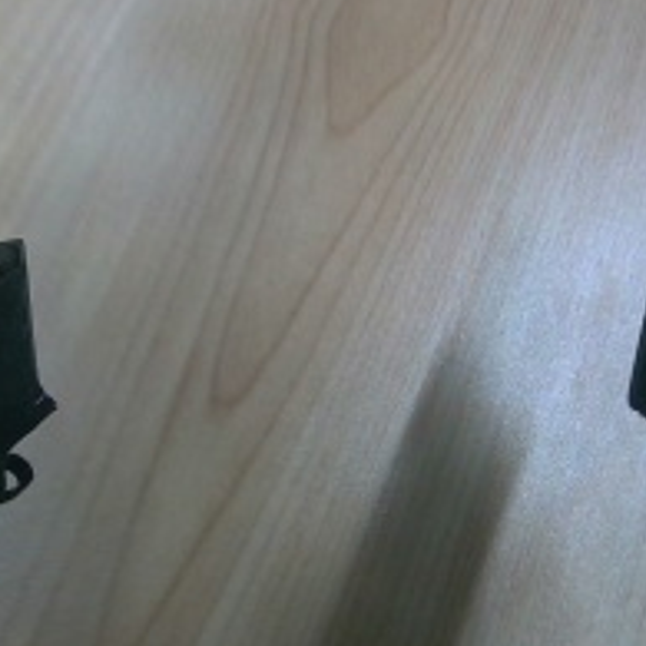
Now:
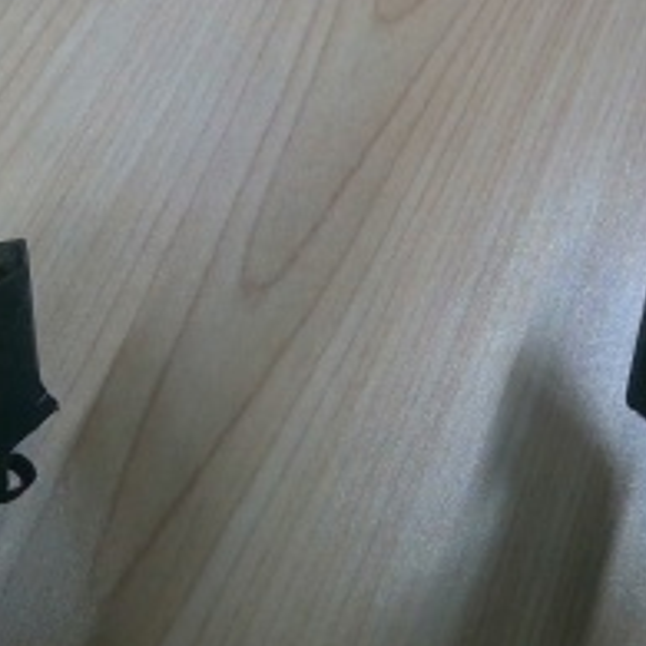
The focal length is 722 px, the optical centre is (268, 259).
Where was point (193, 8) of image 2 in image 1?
[158, 121]
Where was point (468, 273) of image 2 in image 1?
[414, 382]
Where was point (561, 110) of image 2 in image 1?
[498, 221]
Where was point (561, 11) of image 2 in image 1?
[500, 119]
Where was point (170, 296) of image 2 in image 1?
[148, 413]
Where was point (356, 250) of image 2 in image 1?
[313, 363]
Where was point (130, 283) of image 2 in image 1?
[112, 401]
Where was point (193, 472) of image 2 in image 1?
[175, 576]
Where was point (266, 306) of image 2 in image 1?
[235, 420]
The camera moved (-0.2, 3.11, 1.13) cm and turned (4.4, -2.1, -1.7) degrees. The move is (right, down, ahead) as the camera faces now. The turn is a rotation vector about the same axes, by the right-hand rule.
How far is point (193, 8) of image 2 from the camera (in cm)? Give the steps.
In image 1: (158, 121)
Lens distortion: small
Corrected for the turn = (158, 121) rotated by (-4.4, 2.1, 1.7) degrees = (189, 176)
Disparity in y = 176 - 8 = 168 px
Pixels from centre = 176 - 259 = -83 px
Depth = (focal length × move down - pixels from centre × move ahead) / disparity = (722 × 3.11 - (-83) × 1.13) / 168 = (2245.42 - (-93.79)) / 168 = 2339.21 / 168 = 13.9 cm
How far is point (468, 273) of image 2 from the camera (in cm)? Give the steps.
In image 1: (414, 382)
Lens distortion: small
Corrected for the turn = (414, 382) rotated by (-4.4, 2.1, 1.7) degrees = (440, 446)
Disparity in y = 446 - 273 = 173 px
Pixels from centre = 446 - 259 = 187 px
Depth = (focal length × move down - pixels from centre × move ahead) / disparity = (722 × 3.11 - 187 × 1.13) / 173 = (2245.42 - 211.31) / 173 = 2034.11 / 173 = 11.8 cm
